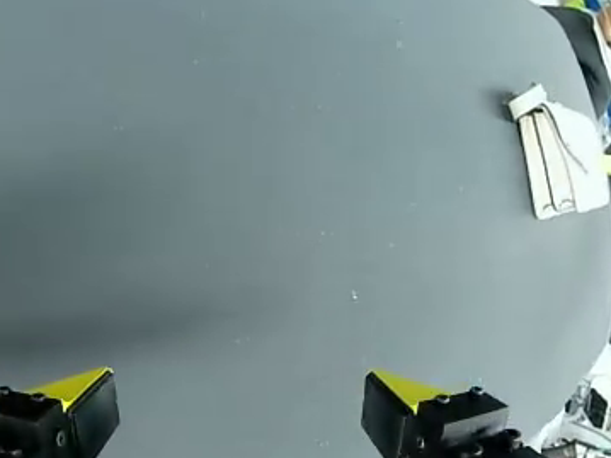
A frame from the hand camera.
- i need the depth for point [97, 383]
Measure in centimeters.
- 8.3cm
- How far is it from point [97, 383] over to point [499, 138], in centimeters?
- 40.9cm
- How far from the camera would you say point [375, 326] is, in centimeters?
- 26.0cm
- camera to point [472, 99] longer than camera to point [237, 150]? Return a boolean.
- True
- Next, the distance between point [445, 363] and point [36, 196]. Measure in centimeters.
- 34.1cm
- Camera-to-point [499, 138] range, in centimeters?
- 34.9cm
